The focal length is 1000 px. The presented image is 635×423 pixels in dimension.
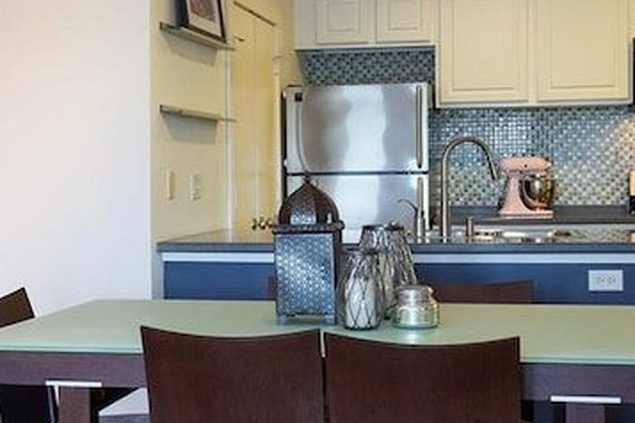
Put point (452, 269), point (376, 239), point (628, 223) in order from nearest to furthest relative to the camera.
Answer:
point (376, 239)
point (452, 269)
point (628, 223)

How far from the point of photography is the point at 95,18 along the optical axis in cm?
357

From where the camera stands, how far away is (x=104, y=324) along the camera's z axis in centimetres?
237

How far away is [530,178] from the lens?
17.9 feet

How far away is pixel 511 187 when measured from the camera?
5436 mm

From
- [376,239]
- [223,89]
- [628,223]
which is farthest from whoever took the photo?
[628,223]

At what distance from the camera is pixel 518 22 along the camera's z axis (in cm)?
541

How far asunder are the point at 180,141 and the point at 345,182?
1551 mm

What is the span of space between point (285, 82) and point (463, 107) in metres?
1.00

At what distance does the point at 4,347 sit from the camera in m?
2.10

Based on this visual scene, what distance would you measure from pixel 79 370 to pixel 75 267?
5.25 feet

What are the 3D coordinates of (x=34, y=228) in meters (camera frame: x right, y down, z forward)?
(-1.04, 0.06, 3.66)

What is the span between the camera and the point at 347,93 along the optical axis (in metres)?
5.25

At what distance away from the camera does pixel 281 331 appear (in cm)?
221

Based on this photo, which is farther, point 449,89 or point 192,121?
point 449,89

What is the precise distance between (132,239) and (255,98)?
1582mm

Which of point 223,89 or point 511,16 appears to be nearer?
point 223,89

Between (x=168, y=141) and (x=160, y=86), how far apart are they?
0.22 metres

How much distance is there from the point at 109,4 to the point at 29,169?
2.22 ft

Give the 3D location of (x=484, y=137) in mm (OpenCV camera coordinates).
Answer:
(968, -429, 5809)

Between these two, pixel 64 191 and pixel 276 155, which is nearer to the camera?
pixel 64 191

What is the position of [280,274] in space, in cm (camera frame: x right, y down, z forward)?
(-9, 14, 227)

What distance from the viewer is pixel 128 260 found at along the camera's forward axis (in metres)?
3.57
